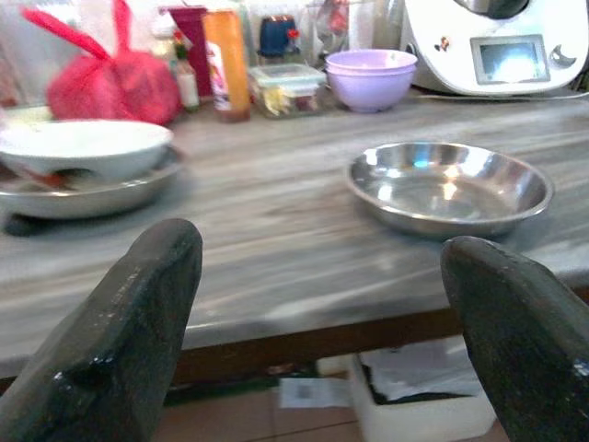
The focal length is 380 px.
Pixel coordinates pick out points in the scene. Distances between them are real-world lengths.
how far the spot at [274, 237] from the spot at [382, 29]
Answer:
The distance is about 660 mm.
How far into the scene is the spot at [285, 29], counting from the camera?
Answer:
It's roughly 721 mm from the lens.
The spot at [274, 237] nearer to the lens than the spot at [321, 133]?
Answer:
yes
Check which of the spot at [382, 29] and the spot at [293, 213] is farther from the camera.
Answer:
Probably the spot at [382, 29].
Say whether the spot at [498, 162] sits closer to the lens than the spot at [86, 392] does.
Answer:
no
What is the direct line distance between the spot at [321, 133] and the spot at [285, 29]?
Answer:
That's roughly 321 mm.
